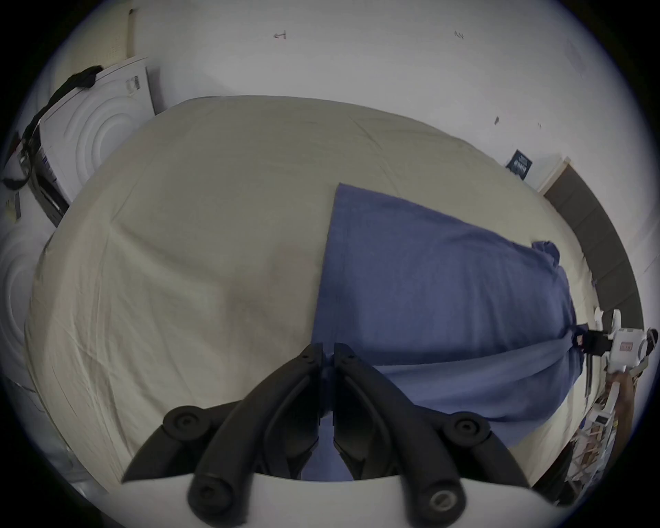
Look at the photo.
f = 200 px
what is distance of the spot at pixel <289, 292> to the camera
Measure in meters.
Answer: The spot at pixel <289, 292> sits about 0.165 meters away.
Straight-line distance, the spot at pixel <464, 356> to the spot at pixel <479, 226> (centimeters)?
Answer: I get 22.8 centimeters.
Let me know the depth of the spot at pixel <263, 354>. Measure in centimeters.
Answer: 13.6 centimeters from the camera.
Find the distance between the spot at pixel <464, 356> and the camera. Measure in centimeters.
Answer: Close to 15.9 centimeters.
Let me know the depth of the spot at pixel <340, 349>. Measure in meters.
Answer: Close to 0.099 meters.
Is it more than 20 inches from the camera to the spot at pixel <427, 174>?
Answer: no
